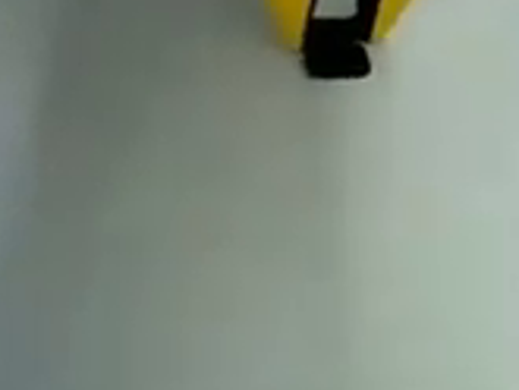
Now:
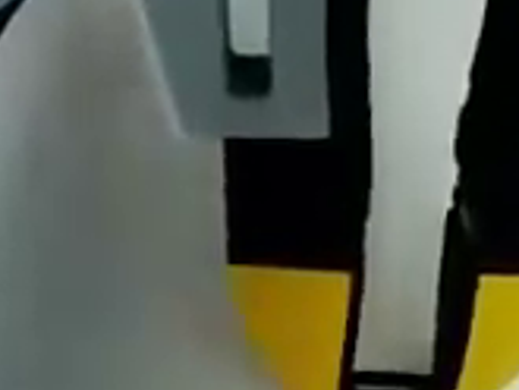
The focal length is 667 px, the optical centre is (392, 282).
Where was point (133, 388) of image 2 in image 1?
[141, 214]
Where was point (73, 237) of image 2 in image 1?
[78, 123]
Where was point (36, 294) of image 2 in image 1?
[51, 165]
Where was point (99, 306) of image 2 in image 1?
[106, 164]
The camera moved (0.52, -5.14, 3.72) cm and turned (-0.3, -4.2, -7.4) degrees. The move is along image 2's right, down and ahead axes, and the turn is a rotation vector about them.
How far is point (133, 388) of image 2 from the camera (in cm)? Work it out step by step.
In image 1: (141, 214)
Lens distortion: too large to triangulate
Depth ≈ 14.1 cm
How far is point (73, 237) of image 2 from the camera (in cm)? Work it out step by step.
In image 1: (78, 123)
Lens distortion: too large to triangulate
Depth ≈ 16.0 cm
